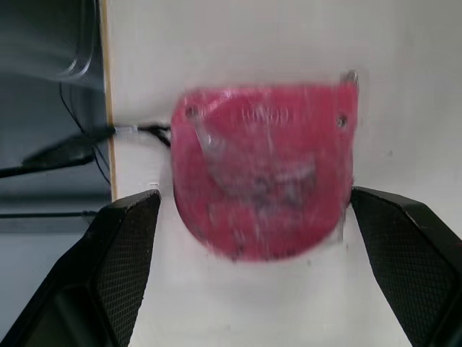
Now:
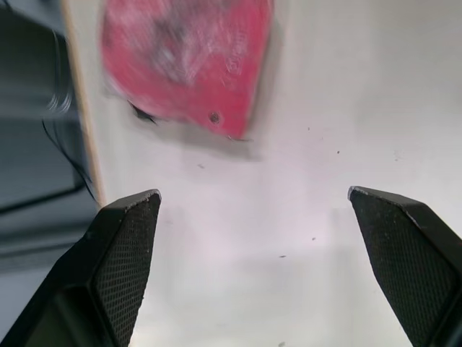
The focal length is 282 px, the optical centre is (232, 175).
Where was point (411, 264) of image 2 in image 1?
on the gripper
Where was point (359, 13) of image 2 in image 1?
out of view
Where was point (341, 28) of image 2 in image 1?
out of view
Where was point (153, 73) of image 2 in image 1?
moved
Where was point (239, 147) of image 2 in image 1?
hidden
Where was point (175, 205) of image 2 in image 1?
hidden
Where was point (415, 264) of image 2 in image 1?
on the gripper
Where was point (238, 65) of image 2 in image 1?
moved
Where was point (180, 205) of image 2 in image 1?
hidden
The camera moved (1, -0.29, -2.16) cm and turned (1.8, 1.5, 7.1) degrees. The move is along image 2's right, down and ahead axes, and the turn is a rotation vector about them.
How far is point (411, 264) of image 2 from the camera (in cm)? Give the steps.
Match in image 1: it moves with the camera, so can't triangulate
Depth ≈ 6.8 cm
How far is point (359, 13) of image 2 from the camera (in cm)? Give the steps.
Match in image 1: out of view, so can't triangulate
Depth ≈ 11.2 cm
